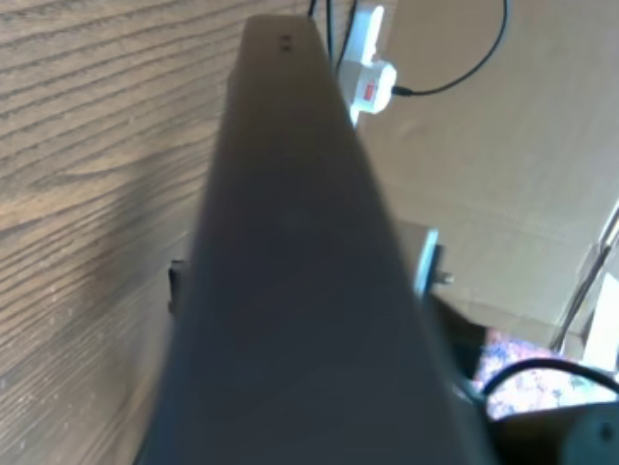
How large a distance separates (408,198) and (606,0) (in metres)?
0.408

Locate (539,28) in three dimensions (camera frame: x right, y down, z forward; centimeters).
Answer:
(34.6, -31.0, 89.5)

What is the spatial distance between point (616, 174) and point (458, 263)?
28.1 cm

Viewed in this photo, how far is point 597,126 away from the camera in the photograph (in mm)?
919

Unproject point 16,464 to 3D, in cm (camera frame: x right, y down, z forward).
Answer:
(-12.7, 10.1, 22.3)

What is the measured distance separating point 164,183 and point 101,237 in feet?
0.184

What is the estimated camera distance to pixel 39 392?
8.83 inches

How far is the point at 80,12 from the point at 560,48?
874 millimetres

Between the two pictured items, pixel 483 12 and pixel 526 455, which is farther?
pixel 483 12

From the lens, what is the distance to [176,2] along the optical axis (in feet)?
0.777

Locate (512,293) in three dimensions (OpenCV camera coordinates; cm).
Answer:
(35.8, 11.0, 104.2)

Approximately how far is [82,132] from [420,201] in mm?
878

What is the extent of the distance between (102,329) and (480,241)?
86.0 centimetres

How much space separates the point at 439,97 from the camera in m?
0.965

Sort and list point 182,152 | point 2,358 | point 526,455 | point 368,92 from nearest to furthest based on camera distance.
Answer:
point 2,358, point 526,455, point 182,152, point 368,92

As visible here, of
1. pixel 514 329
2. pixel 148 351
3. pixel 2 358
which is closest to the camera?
pixel 2 358

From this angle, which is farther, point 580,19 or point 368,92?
point 580,19

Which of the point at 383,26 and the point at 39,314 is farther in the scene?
the point at 383,26

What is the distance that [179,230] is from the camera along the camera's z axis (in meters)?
0.322

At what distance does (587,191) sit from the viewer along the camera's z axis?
3.134 feet

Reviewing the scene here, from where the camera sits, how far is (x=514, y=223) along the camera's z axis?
100.0 cm

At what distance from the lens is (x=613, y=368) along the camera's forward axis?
1.045 meters

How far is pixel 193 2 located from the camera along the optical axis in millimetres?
253
